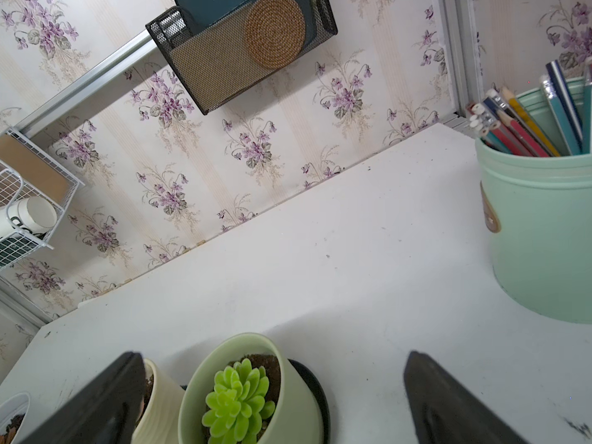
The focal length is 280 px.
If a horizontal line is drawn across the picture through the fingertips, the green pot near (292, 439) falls below it.
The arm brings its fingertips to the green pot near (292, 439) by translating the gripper 0.7 in to the right, 6.0 in down and 2.1 in forward.
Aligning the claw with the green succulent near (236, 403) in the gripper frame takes 1.0 in to the left and 5.6 in down.
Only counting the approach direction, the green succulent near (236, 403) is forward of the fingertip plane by 2.9 in.
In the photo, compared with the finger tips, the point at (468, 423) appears lower.
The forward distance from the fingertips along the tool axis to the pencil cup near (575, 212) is 4.1 in.
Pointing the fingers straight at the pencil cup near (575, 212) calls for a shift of 8.0 in to the right and 0.1 in up.
